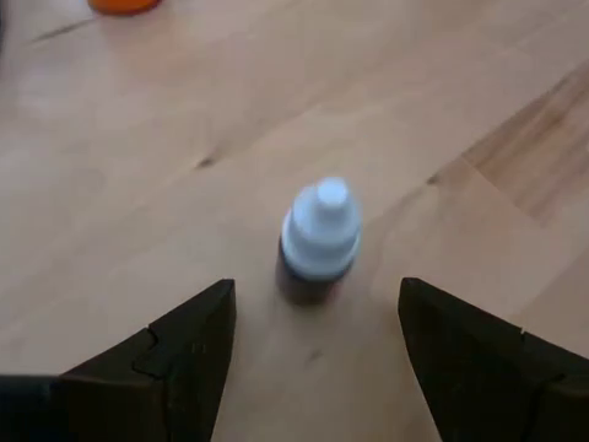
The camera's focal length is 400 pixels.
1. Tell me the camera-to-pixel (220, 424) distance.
Approx. 3.9 inches.
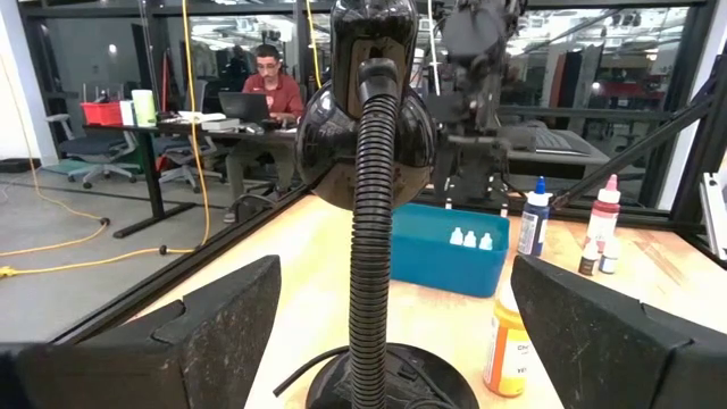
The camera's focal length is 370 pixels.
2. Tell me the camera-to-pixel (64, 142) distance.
Approx. 139.9 inches.
